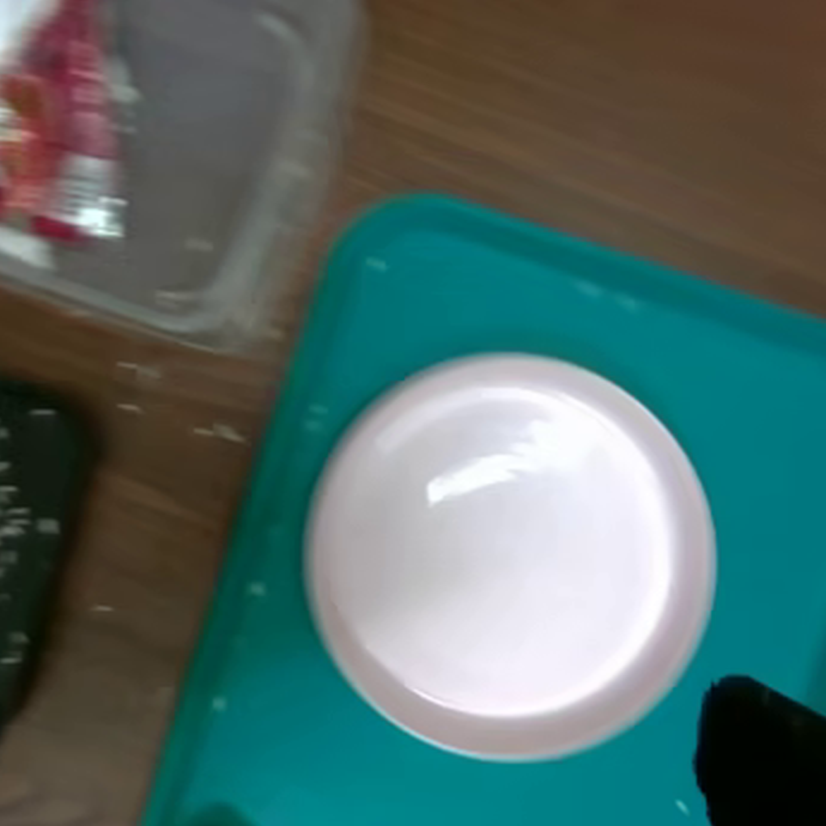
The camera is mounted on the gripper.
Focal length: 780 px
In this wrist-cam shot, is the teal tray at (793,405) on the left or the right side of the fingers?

right

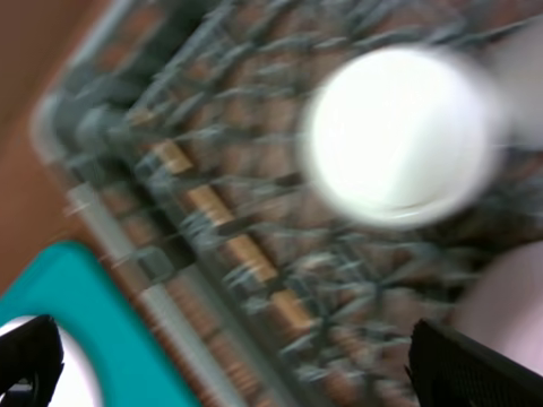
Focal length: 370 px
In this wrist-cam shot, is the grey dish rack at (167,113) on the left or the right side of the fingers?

left

